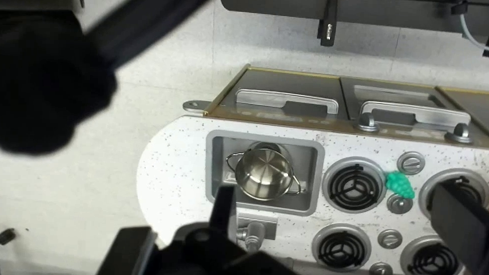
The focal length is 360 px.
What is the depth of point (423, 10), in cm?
51.1
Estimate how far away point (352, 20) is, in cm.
53.0
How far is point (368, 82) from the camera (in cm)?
122.7
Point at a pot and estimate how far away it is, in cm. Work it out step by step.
Location: (264, 173)
Opposite edges: (236, 180), (292, 168)
Span in the image = √((292 − 236)² + (180 − 168)²) = 57 px
Real span ≈ 13.5 cm
Depth = focal length × real span ÷ span in the image = 360 × 13.5 ÷ 57 = 85.3 cm
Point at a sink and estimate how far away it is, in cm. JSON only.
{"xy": [306, 153], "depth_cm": 80.3}
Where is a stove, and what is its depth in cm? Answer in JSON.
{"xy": [372, 221], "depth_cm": 81.7}
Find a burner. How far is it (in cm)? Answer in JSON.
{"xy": [354, 188], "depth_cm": 78.1}
